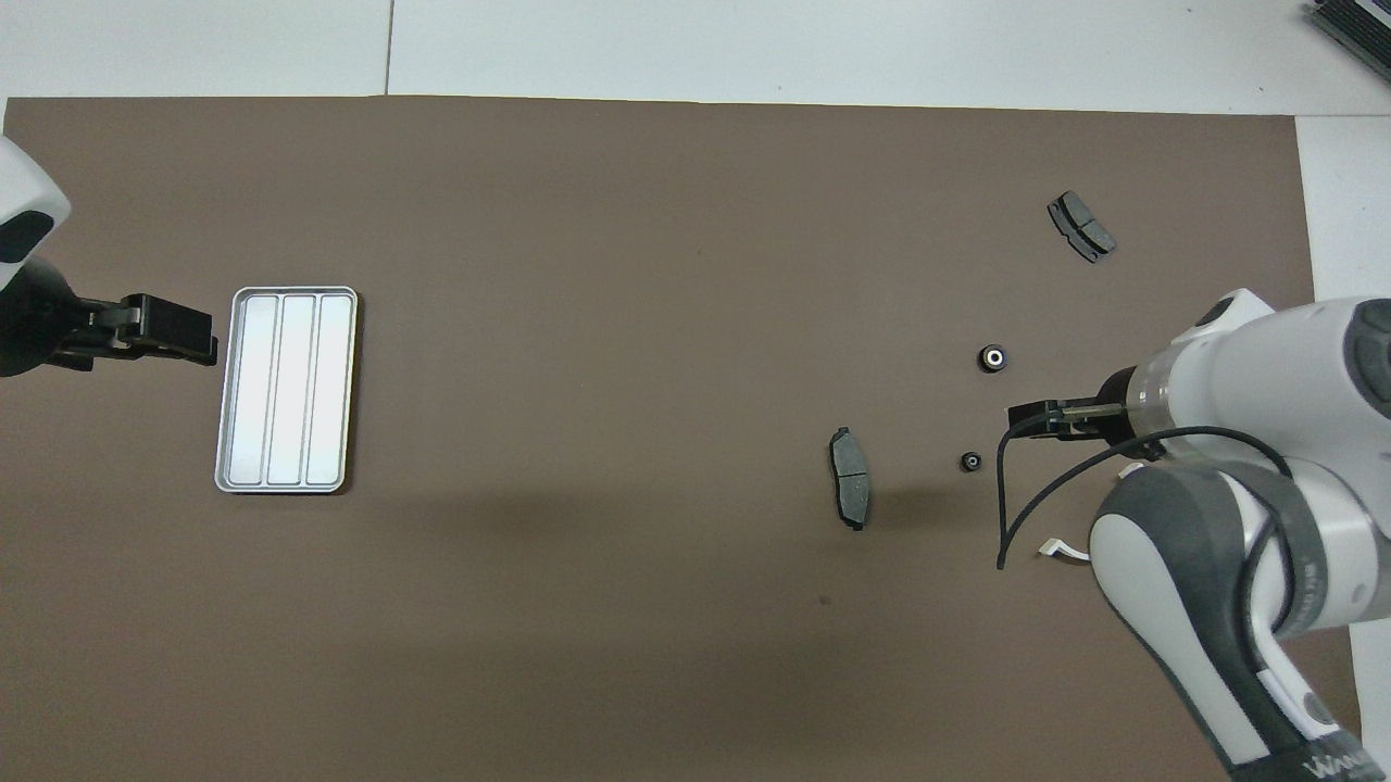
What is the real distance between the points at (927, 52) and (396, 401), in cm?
78.6
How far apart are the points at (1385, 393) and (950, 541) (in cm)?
52.4
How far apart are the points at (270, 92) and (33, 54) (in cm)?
30.9
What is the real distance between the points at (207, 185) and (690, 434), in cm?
67.3
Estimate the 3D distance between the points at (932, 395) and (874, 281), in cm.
15.3
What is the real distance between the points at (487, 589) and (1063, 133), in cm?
89.0
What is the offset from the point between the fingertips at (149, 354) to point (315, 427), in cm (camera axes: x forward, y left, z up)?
31.0, 3.6, -6.9
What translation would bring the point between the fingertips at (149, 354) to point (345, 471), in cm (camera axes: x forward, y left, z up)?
30.8, 0.1, -12.0
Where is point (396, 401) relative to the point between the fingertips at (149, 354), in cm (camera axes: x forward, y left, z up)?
32.6, -5.1, -3.9
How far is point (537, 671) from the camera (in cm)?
83.9
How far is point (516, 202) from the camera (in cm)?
91.1
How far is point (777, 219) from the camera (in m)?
0.912
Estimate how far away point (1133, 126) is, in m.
0.931
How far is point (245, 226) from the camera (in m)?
0.900
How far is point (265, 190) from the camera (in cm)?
91.3
